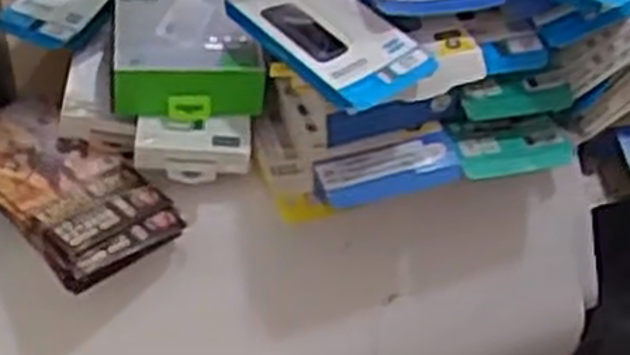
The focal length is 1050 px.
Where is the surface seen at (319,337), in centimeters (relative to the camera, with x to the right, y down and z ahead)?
(0.4, 14.6, 97.0)

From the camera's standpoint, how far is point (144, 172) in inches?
37.57

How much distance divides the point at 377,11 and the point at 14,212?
36.7 centimetres

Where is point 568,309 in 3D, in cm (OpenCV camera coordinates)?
(24.5, 12.7, 103.6)

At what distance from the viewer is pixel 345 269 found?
0.98m

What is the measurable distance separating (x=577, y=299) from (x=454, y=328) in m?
0.13

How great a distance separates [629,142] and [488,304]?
0.21m

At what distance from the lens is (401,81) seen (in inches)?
34.73

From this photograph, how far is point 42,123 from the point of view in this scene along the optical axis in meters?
1.01

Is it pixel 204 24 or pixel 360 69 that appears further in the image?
pixel 204 24

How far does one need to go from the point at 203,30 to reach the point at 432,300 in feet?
1.09

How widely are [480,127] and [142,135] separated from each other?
30.7 cm

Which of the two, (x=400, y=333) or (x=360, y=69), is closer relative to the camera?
(x=360, y=69)

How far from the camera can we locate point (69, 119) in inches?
38.57

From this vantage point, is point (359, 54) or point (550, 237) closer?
point (359, 54)

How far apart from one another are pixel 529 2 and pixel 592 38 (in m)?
0.07

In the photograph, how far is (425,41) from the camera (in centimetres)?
94.1

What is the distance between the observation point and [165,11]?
3.300 ft

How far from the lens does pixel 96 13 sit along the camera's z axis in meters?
1.05

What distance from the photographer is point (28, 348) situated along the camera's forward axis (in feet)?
3.02

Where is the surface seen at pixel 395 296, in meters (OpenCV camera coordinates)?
(0.075, 0.110, 0.985)
